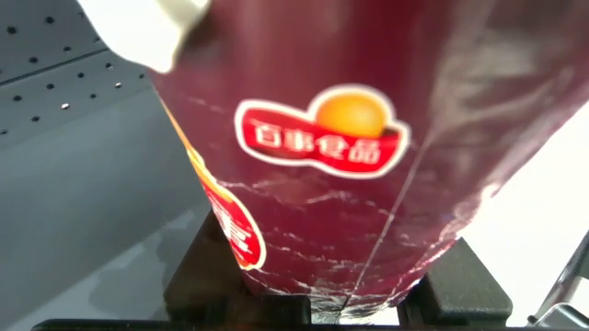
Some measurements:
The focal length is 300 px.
Depth order question: does the spot at pixel 165,278 come after the spot at pixel 489,297 going away from the camera? Reply YES or NO. YES
Length of the straight line joining the spot at pixel 165,278 and the spot at pixel 489,297? 0.218 m
